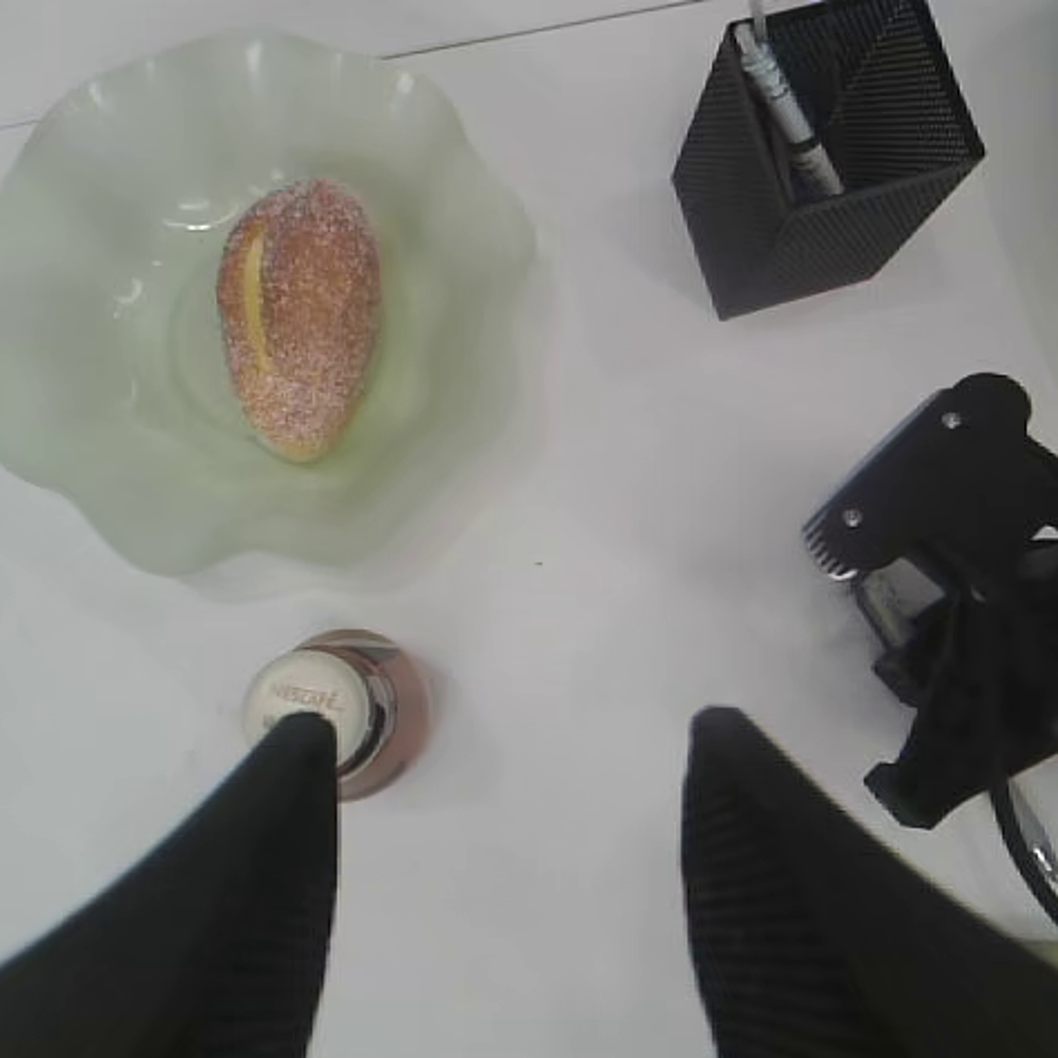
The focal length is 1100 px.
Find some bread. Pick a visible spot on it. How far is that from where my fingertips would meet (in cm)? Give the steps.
Where the fingertips would meet: at (511, 789), depth ≈ 12.0 cm
Bread: at (304, 313), depth ≈ 41.0 cm
Forward = object depth − fingertip depth = 41.0 − 12.0 = 29.0 cm
Right of the fingertips ≈ -7.2 cm
Down from the fingertips ≈ -10.1 cm
Distance = √(forward² + right² + down²) = √(29.0² + (-7.2)² + (-10.1)²) = 31.5 cm
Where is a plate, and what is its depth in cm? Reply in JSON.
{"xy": [45, 268], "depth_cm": 44.2}
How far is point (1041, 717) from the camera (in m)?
0.32
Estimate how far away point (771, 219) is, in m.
0.39
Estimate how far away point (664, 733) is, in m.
0.45
